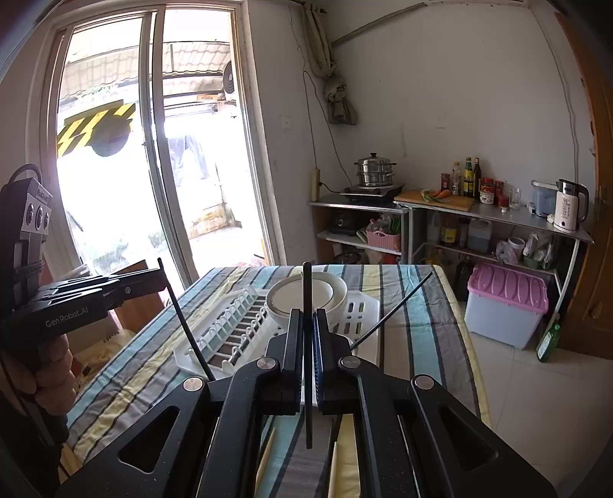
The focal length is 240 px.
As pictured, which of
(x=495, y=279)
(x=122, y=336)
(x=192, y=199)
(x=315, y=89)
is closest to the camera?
(x=122, y=336)

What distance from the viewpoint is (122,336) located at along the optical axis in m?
0.810

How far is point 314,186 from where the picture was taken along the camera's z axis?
163.0 centimetres

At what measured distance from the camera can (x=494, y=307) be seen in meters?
0.937

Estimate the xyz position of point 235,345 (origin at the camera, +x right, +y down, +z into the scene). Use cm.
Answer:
(-13.6, 17.5, 42.9)

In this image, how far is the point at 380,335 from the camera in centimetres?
41.1

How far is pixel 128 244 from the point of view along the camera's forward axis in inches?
41.18

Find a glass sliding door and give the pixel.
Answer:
(153,153)

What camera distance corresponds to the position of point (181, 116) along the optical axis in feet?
7.936

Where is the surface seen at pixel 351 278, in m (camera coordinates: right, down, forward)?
(0.125, 0.057, 0.614)

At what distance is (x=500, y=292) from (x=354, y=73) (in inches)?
72.05

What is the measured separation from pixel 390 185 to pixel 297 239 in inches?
29.67

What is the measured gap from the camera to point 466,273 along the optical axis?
4.324 ft

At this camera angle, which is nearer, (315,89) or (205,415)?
(205,415)

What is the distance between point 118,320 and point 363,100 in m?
2.204

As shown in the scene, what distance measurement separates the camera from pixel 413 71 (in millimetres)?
1138

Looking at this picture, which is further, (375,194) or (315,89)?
(315,89)

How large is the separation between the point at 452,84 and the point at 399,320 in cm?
158.7
